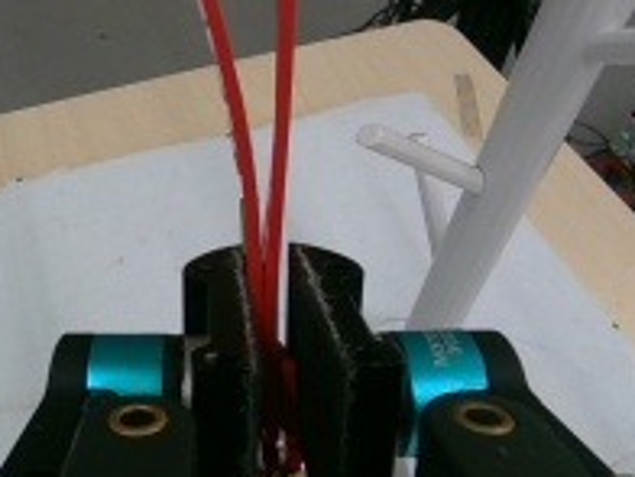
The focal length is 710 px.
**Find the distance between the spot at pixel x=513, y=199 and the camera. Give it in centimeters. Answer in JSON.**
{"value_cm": 22.7}

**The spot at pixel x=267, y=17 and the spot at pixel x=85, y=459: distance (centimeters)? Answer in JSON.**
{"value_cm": 169.6}

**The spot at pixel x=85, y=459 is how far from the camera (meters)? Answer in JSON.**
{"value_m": 0.059}

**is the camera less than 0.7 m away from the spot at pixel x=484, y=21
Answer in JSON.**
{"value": false}

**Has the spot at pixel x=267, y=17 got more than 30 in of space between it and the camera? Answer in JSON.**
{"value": true}

